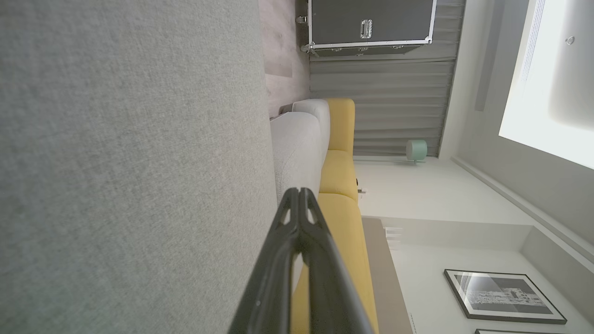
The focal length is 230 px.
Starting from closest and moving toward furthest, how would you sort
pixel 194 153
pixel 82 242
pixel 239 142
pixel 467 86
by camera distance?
pixel 82 242 < pixel 194 153 < pixel 239 142 < pixel 467 86

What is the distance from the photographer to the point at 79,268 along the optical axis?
10.0cm

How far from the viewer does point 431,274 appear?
5.632 feet

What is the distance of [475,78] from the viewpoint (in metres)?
3.018

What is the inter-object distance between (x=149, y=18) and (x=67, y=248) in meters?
0.133

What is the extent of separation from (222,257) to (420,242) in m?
2.212

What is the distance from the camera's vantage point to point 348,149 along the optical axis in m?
2.816

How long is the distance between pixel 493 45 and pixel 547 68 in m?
0.828

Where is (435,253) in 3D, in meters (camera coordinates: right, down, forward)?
(1.183, 0.664, 1.917)

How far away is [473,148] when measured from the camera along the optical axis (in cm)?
305.5

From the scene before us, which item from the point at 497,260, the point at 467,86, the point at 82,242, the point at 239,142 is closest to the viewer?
the point at 82,242

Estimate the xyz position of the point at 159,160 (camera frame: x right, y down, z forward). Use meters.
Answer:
(-0.088, -0.010, 0.142)

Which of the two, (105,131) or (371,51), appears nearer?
(105,131)

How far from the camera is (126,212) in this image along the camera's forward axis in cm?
12.2

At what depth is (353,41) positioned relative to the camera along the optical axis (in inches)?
85.58

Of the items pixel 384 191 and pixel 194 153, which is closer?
pixel 194 153

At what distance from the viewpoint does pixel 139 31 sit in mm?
125

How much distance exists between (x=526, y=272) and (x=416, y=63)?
8.983 ft

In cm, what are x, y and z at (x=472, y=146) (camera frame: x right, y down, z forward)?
(243.2, -42.4, 307.8)

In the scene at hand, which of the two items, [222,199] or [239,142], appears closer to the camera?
[222,199]

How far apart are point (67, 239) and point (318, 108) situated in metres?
1.753

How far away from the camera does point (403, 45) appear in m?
2.177

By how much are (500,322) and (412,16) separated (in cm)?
247.6
